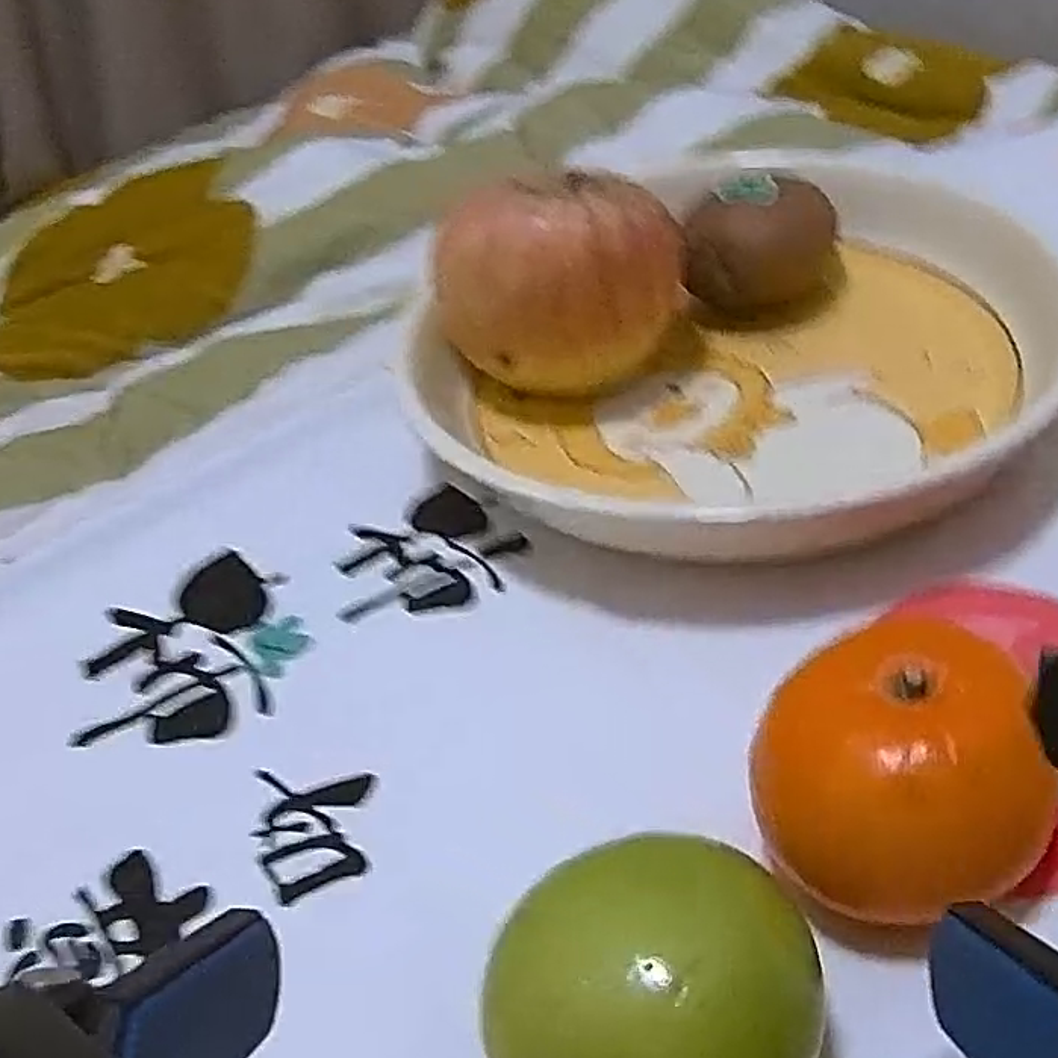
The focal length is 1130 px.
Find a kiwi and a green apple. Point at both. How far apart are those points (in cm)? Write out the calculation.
Kiwi: at (765, 233), depth ≈ 31.8 cm
Green apple: at (656, 1005), depth ≈ 15.5 cm
Gap across the image ≈ 18.2 cm
Depth gap = 31.8 - 15.5 = 16.3 cm
Distance = √(gap across the image² + depth gap²) = √(18.2² + 16.3²) = 24.4 cm
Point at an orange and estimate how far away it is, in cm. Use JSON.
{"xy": [908, 787], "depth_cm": 18.3}
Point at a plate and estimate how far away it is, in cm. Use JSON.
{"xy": [816, 432], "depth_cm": 30.2}
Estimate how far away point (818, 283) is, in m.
0.352
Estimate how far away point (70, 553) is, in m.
0.333
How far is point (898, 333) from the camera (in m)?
0.328
